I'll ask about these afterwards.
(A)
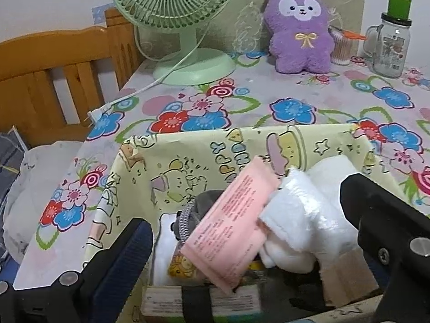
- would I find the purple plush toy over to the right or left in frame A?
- Right.
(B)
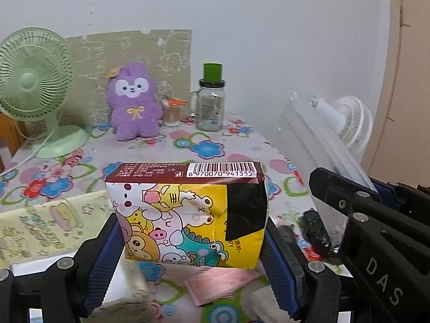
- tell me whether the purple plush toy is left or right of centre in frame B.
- Left.
